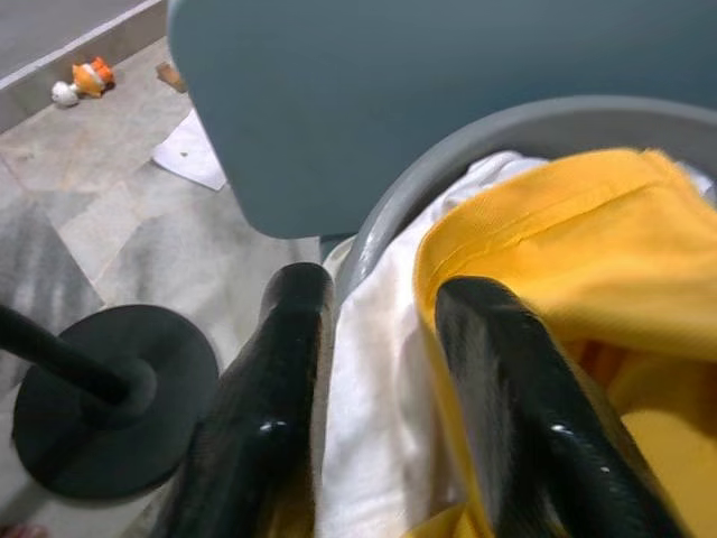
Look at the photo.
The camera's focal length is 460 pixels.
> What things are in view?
In view are a grey tub holding yellow and white cloth, a blue-grey panel, a round black base with a pole, a white piece of paper, a small brown scrap, a small orange and white object, and a black gripper on a tiled floor.
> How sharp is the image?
Somewhat soft and grainy.
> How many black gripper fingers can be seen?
Two black gripper fingers can be seen.
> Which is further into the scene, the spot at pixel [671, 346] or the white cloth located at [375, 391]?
The white cloth located at [375, 391] is deeper.
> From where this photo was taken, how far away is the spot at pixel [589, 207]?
Somewhere near 16.1 cm.
